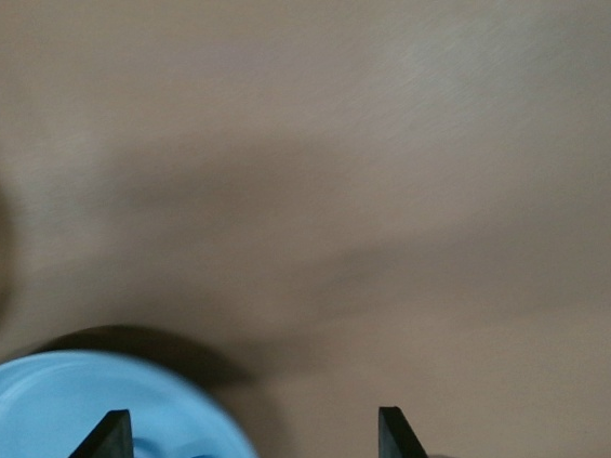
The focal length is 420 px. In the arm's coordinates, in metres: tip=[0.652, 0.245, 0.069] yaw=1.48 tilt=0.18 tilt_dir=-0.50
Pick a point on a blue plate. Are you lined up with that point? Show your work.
Blue plate: pixel (21, 417)
Spot straight below the gripper: (272, 334)
Error right in the picture ~ -0.146 m
Error up in the picture ~ -0.048 m
Picture right, in the arm's axes = (cos(yaw), sin(yaw)) = (cos(1.48), sin(1.48)) = (0.091, 0.996)
Picture up, in the arm's axes = (-sin(yaw), cos(yaw)) = (-0.996, 0.091)
Move = error right * picture right + error up * picture up = -0.146 * (0.091, 0.996) + (-0.048) * (-0.996, 0.091) = (0.035, -0.150) m
Target = tip + move = (0.652, 0.245) + (0.035, -0.150) = (0.687, 0.095) m
Length of the move = sqrt(0.035**2 + (-0.150)**2) = 0.154 m
Lined up (within 0.02 m)? 0.154 >= 0.02, so no
